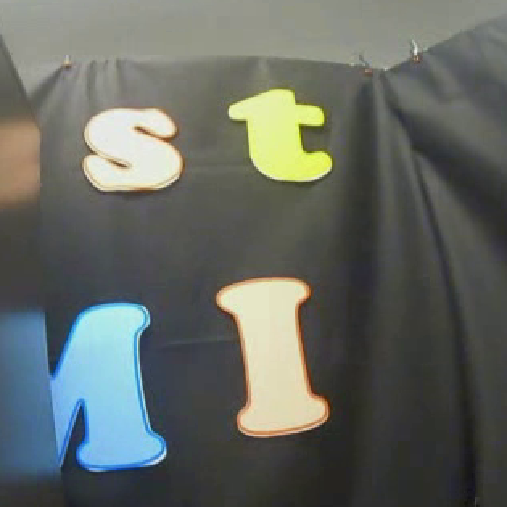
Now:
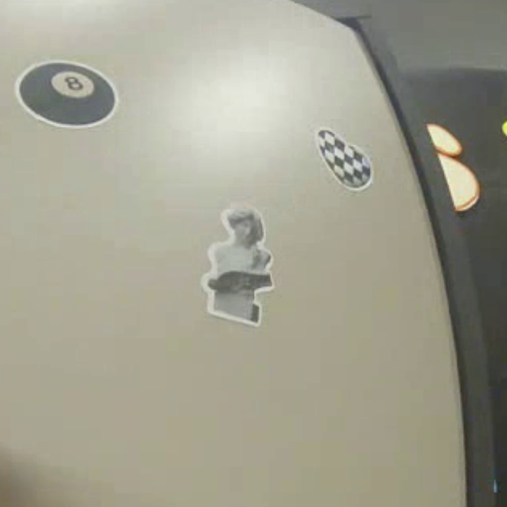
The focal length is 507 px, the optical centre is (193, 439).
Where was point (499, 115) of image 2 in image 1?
[228, 98]
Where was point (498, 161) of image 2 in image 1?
[213, 142]
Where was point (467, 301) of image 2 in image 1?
out of view
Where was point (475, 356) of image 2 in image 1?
out of view
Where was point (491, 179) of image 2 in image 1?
[201, 158]
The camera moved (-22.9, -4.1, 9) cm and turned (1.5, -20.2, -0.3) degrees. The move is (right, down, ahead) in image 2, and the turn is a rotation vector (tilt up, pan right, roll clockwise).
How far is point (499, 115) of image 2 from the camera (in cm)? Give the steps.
Match in image 1: (228, 98)
Lens distortion: too large to triangulate
Estimated depth ~ 64.7 cm
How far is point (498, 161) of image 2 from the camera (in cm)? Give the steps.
Match in image 1: (213, 142)
Lens distortion: too large to triangulate
Estimated depth ~ 65.8 cm
